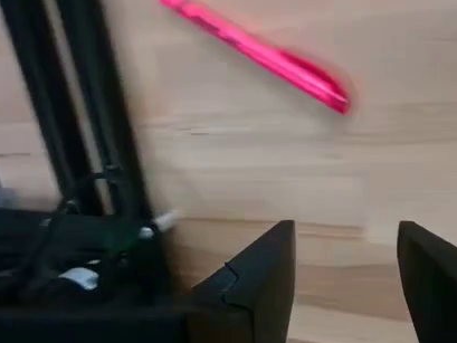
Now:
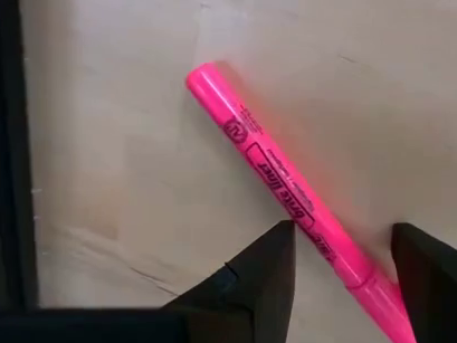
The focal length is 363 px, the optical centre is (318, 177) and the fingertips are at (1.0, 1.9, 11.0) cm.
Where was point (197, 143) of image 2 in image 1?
[175, 32]
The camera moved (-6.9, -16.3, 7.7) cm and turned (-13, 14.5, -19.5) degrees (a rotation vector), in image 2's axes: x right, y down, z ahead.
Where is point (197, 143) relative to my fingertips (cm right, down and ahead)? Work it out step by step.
In image 1: (175, 32)
Lens distortion: small
With the camera's turn undone = (175, 32) rotated by (13, -14.5, 19.5) degrees = (117, -178)
Shift in y = -178 - 143 = -321 px
Pixels from centre = -178 - 177 = -355 px
Depth = (focal length * move down - pixels from centre * move ahead) / shift = (363 * (-16.3) - (-355) * 7.7) / (-321) = (-5916.9 - (-2733.5)) / (-321) = -3183.4 / (-321) = 9.9 cm
Right of the camera = (x - centre x) * depth / focal length = (197 - 318) * 9.9 / 363 = -3.3 cm
Down from the camera = (y - centre y) * depth / focal length = (143 - 177) * 9.9 / 363 = -0.9 cm
Offset = (right, down, depth) - fingertips = (-3.3, -0.9, 9.9) - (1.0, 1.9, 11.0) = (-4.3, -2.8, -1.1) cm
Between the fingers? no
